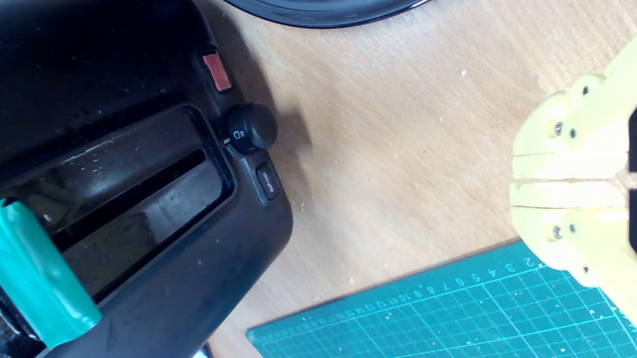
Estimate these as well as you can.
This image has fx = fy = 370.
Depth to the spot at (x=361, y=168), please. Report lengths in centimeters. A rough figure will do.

I'd estimate 31 cm.

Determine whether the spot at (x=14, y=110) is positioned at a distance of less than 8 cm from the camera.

no

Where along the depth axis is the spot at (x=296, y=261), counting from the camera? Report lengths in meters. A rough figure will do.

I'd say 0.41 m.

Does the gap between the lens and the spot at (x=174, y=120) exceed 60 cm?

no

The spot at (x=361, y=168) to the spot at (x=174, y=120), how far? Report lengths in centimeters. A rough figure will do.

About 15 cm.

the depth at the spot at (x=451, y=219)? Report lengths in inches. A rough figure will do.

Somewhere near 12 in.

